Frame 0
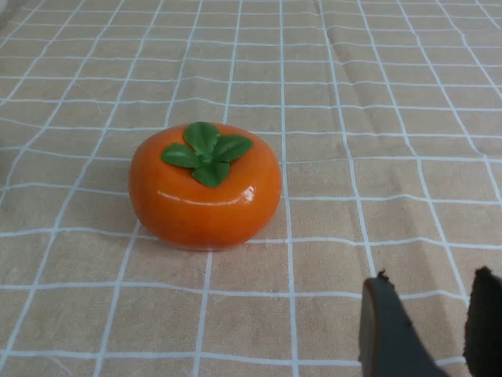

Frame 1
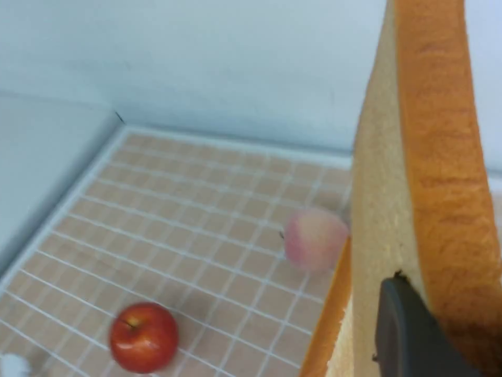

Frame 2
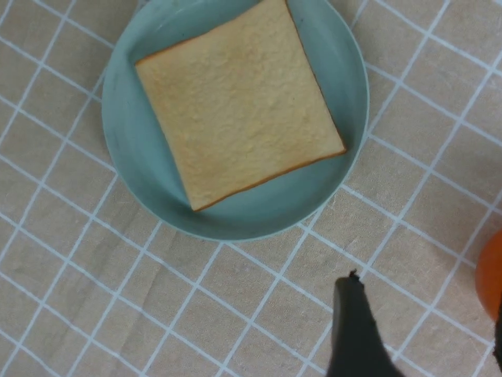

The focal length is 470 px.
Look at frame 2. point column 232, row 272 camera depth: 35.3 centimeters
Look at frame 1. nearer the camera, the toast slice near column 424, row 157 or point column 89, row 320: the toast slice near column 424, row 157
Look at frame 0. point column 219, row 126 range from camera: 29.1 centimeters
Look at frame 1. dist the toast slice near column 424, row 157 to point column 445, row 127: 0.7 centimeters
